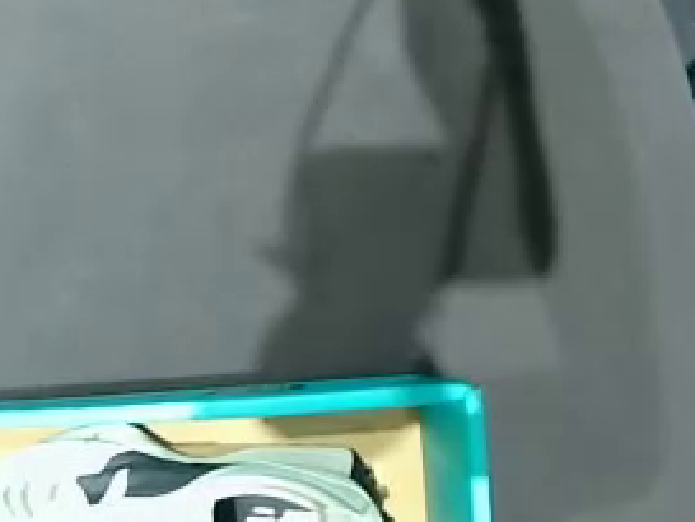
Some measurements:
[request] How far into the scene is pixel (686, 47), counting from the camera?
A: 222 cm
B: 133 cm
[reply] B
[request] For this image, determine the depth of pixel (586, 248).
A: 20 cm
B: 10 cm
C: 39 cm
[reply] C
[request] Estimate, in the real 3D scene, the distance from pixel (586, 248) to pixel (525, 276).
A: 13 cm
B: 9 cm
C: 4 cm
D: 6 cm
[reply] D
